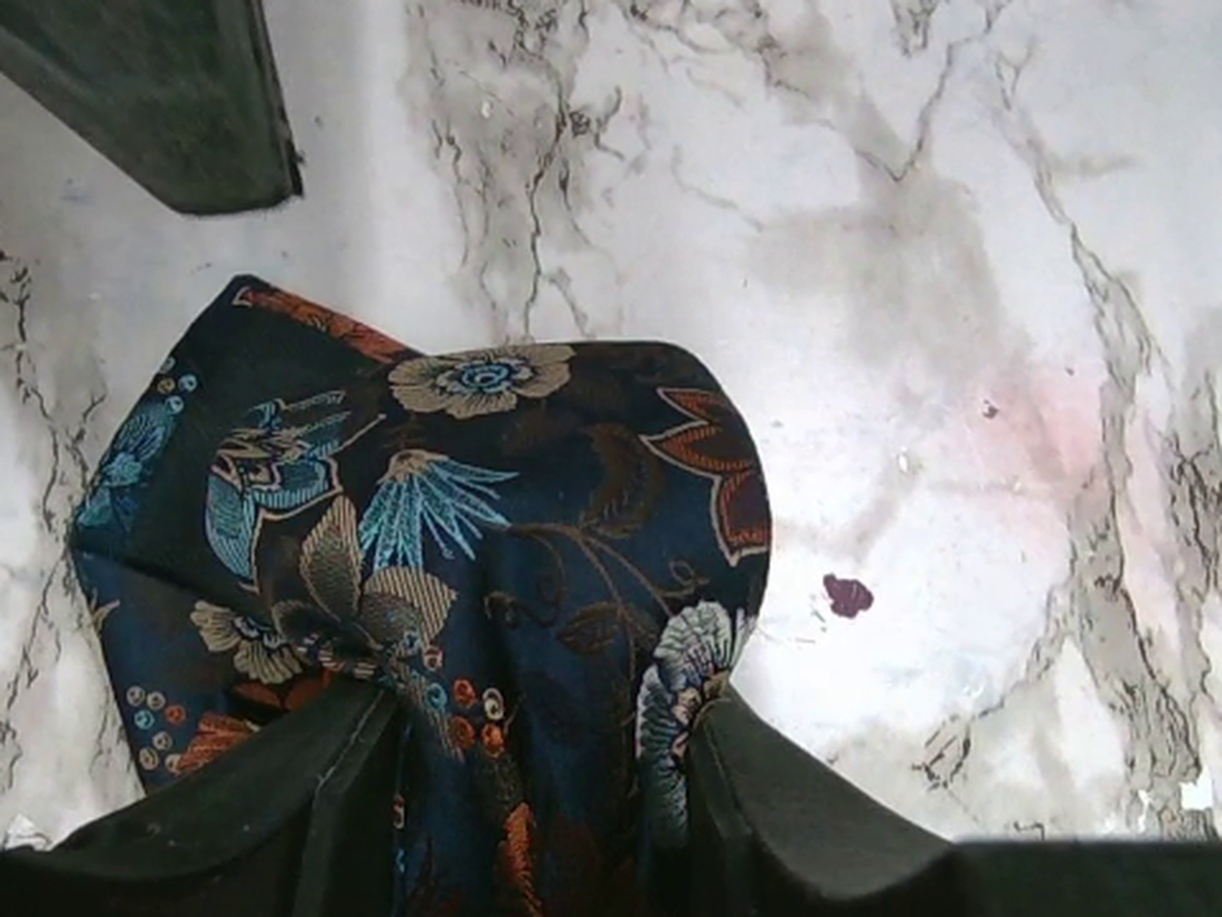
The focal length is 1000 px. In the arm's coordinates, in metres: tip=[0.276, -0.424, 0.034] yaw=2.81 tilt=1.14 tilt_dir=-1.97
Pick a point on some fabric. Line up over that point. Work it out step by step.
Fabric: at (517, 537)
Going straight down, the gripper lands at: (551, 663)
Offset right in the picture ≈ -0.009 m
Offset up in the picture ≈ 0.005 m
Picture right, in the arm's axes = (cos(yaw), sin(yaw)) = (cos(2.81), sin(2.81)) = (-0.946, 0.326)
Picture up, in the arm's axes = (-sin(yaw), cos(yaw)) = (-0.326, -0.946)
Move = offset right × picture right + offset up × picture up = -0.009 × (-0.946, 0.326) + 0.005 × (-0.326, -0.946) = (0.007, -0.008) m
New position = tip + move = (0.276, -0.424) + (0.007, -0.008) = (0.283, -0.432) m
Distance to move = √(0.007² + (-0.008)²) = 0.011 m
Lined up before moving (within 0.02 m)? 0.011 < 0.02, so yes
